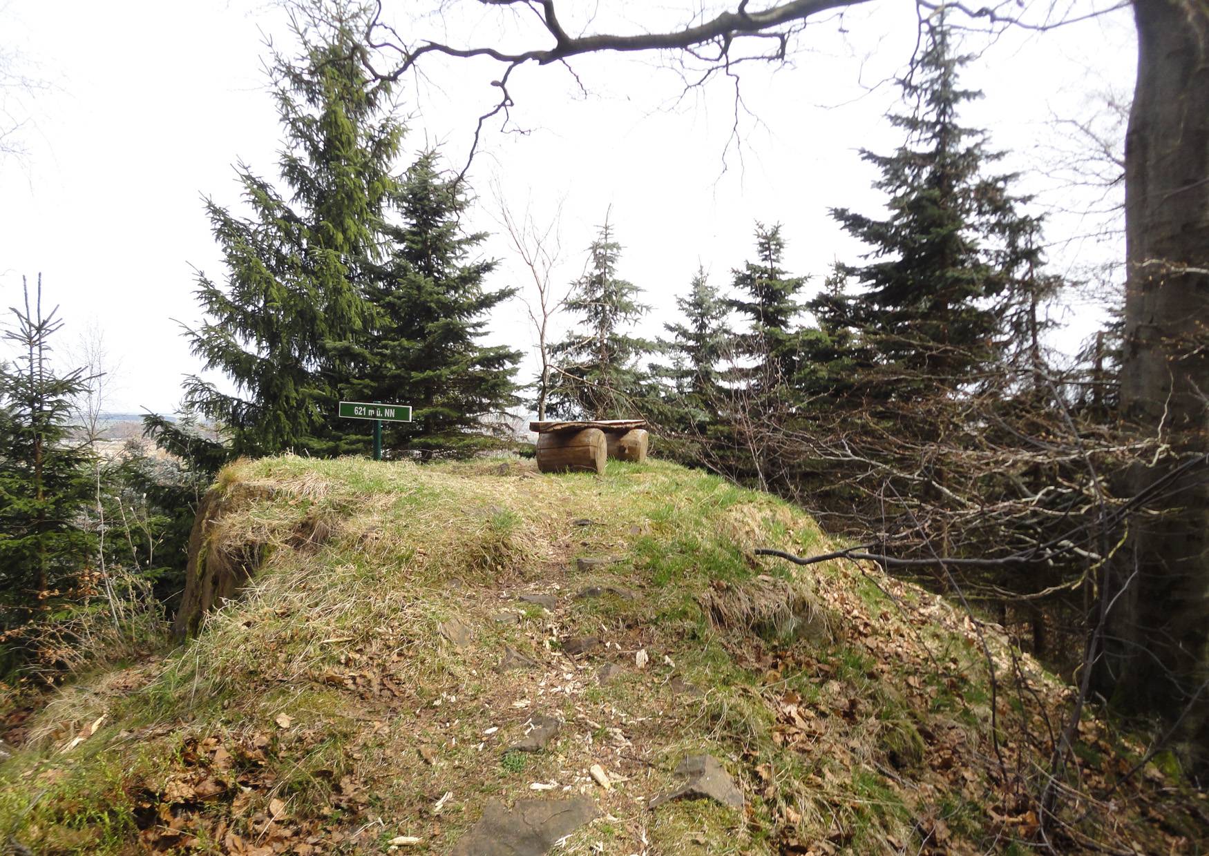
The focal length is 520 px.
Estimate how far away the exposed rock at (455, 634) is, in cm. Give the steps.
Edges: (441, 622), (467, 645)
True size ≈ 24.3 cm
Size in the image = √((467 − 441)² + (645 − 622)²) = 35 px
Depth = focal length × true size ÷ size in the image = 520 × 24.3 ÷ 35 = 361.0 cm
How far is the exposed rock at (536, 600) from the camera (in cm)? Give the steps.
Edges: (520, 595), (556, 606)
True size ≈ 29.8 cm
Size in the image = √((556 − 520)² + (606 − 595)²) = 38 px
Depth = focal length × true size ÷ size in the image = 520 × 29.8 ÷ 38 = 407.8 cm
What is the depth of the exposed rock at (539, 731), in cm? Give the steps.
Edges: (551, 716), (526, 752)
True size ≈ 24.0 cm
Size in the image = √((551 − 526)² + (752 − 716)²) = 44 px
Depth = focal length × true size ÷ size in the image = 520 × 24.0 ÷ 44 = 283.6 cm
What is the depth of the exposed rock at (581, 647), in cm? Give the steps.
Edges: (561, 647), (601, 643)
True size ≈ 28.8 cm
Size in the image = √((601 − 561)² + (647 − 643)²) = 40 px
Depth = focal length × true size ÷ size in the image = 520 × 28.8 ÷ 40 = 374.4 cm
